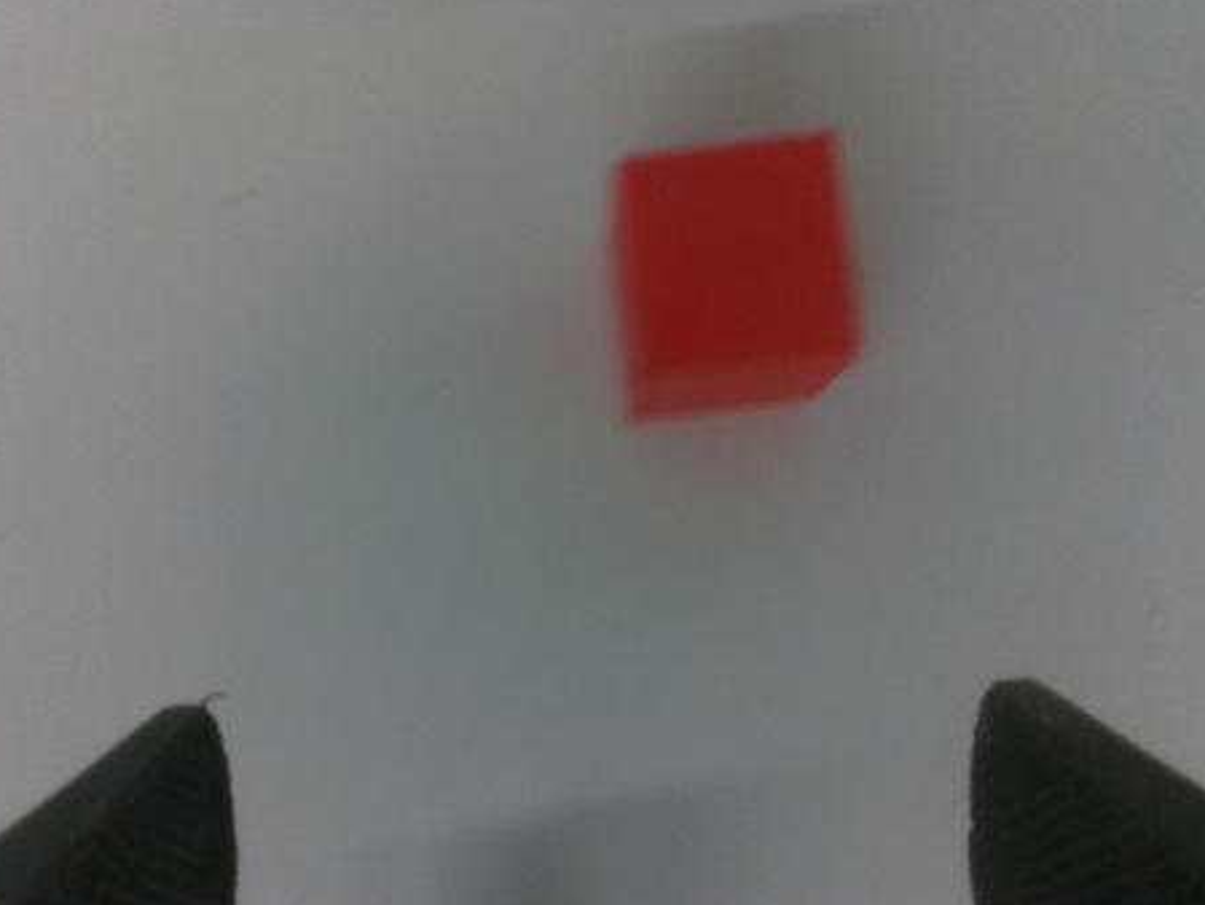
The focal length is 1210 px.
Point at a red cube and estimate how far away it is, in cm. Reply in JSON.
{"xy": [734, 224], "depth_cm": 26.2}
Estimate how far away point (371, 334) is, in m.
0.32
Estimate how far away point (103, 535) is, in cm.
30.7
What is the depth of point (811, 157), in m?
0.26
